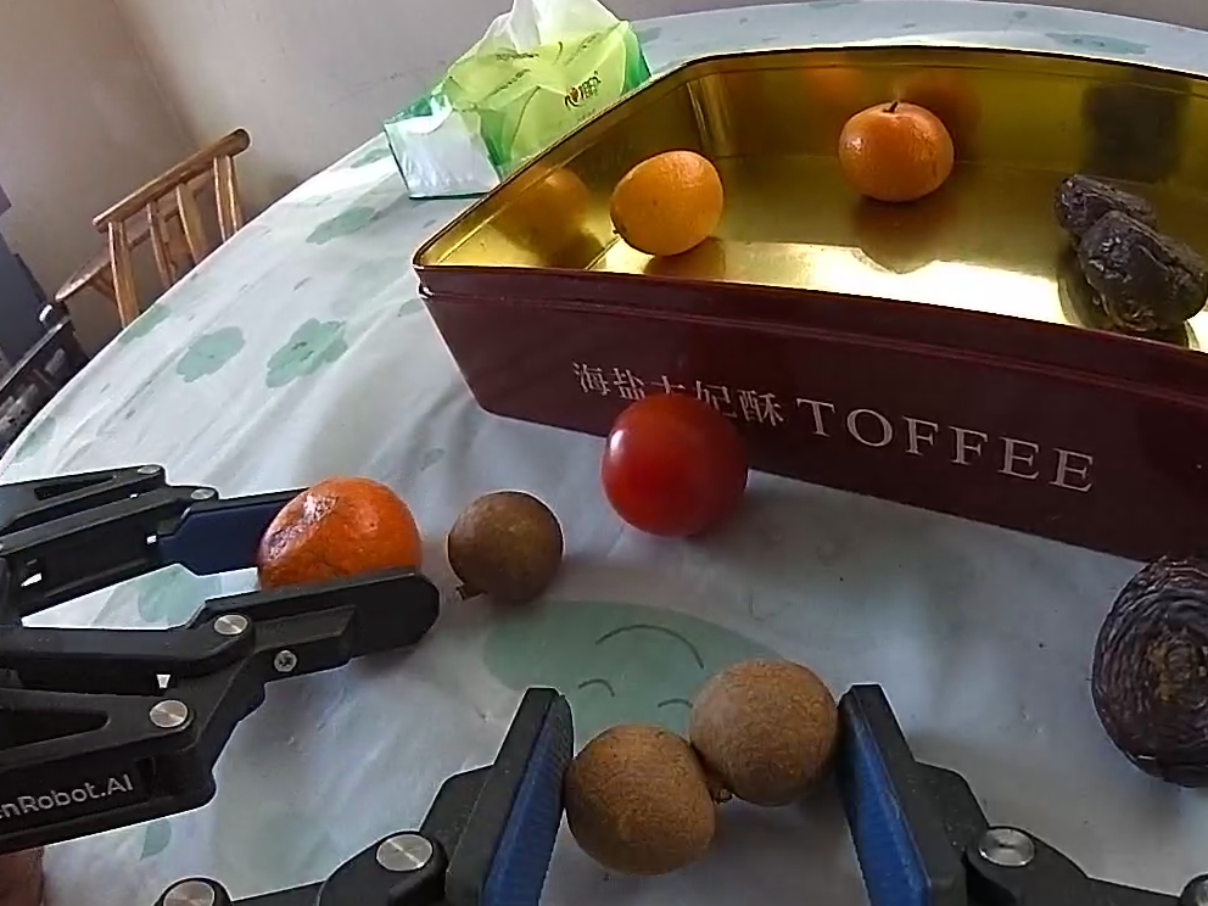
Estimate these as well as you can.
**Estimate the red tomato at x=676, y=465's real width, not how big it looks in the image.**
0.031 meters

